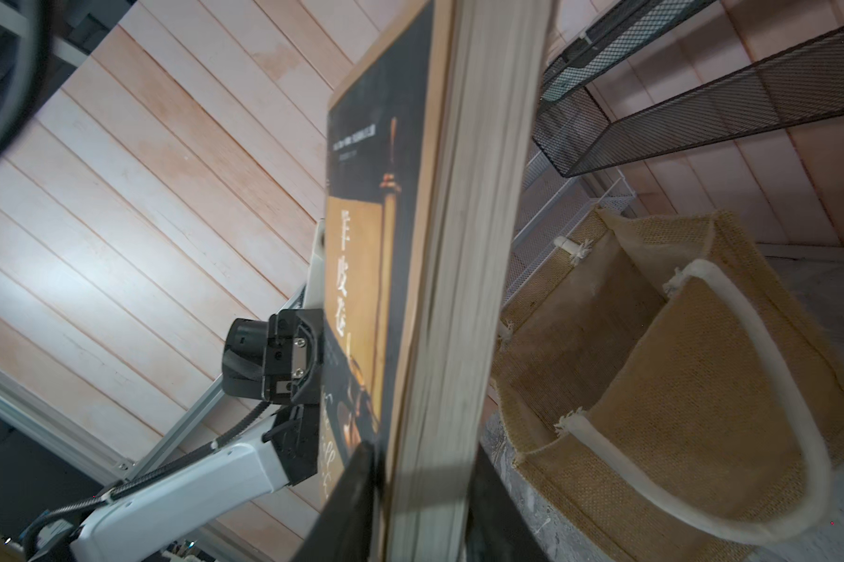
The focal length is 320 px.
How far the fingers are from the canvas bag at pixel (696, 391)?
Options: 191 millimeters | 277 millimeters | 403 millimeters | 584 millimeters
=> 277 millimeters
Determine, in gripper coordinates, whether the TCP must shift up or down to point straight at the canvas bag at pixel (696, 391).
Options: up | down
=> down
